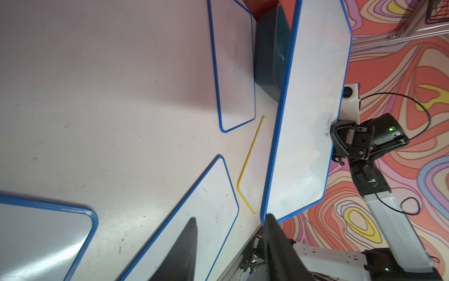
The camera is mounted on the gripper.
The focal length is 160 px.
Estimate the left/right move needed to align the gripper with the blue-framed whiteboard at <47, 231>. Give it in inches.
From here, 6.7 in left.

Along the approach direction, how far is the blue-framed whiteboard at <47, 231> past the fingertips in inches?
Approximately 1.3 in.

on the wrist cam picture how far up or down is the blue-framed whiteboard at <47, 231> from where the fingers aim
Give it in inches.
Jog 2.1 in down.

